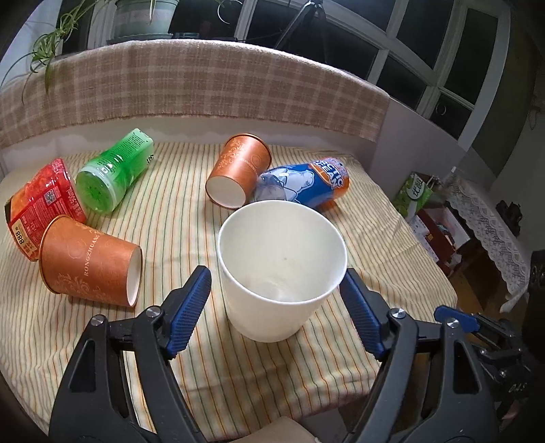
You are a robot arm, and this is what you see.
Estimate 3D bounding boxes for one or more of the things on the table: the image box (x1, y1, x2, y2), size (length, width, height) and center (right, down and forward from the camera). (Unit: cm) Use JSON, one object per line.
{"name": "white plastic bucket", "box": [217, 200, 347, 342], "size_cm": [7.6, 7.4, 9.2], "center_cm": [-0.3, 4.6, 15.1]}

